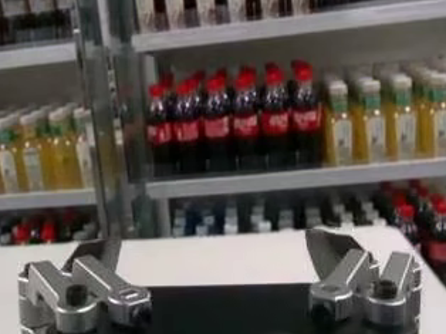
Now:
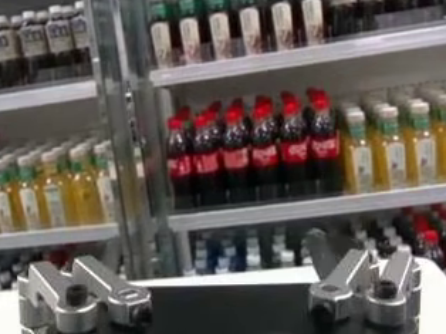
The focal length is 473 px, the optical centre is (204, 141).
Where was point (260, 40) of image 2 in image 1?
[245, 8]
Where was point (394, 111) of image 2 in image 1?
[376, 85]
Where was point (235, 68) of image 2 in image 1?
[219, 36]
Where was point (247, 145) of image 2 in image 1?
[229, 115]
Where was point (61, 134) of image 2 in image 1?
[41, 97]
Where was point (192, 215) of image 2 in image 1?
[171, 182]
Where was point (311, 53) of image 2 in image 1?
[296, 23]
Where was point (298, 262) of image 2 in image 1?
[275, 230]
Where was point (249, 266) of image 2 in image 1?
[226, 235]
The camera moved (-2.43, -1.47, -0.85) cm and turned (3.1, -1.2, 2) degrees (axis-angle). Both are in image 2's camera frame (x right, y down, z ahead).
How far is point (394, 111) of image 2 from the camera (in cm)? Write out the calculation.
In image 1: (376, 85)
Lens distortion: small
With the camera's turn undone = (376, 85) rotated by (-3.1, 1.2, -2) degrees = (385, 104)
Disparity in x = 385 − 394 = -9 px, too small to triangulate
Depth by eye ≈ 109.3 cm
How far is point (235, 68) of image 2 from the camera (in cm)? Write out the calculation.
In image 1: (219, 36)
Lens distortion: small
With the camera's turn undone = (219, 36) rotated by (-3.1, 1.2, -2) degrees = (226, 62)
Disparity in x = 226 − 235 = -9 px, too small to triangulate
Depth by eye ≈ 112.6 cm
